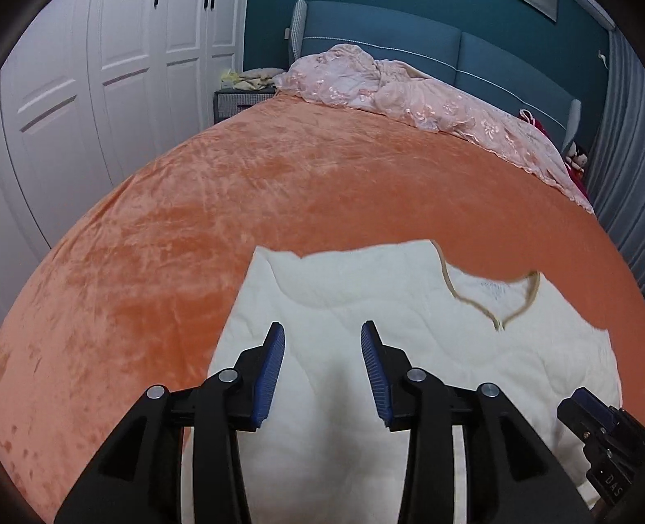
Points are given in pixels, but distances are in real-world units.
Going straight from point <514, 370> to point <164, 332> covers 33 centimetres.
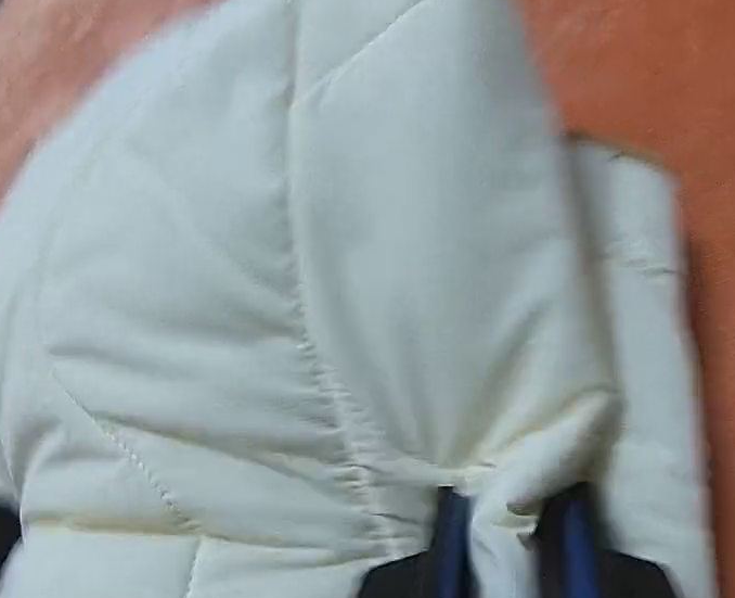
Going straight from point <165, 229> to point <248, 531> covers 6 centimetres.
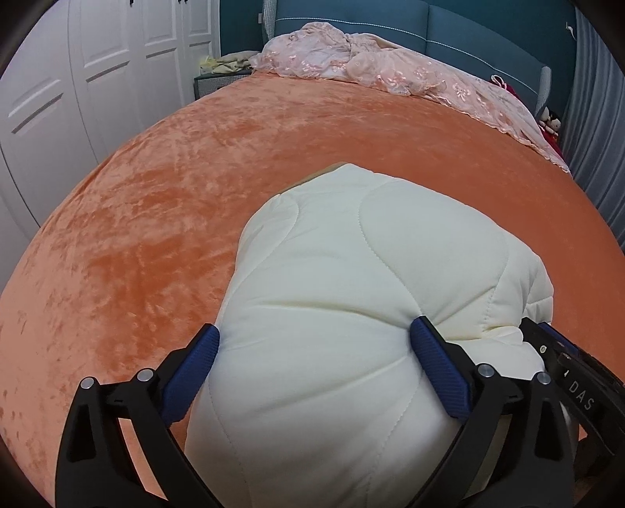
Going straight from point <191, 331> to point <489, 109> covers 129 centimetres.
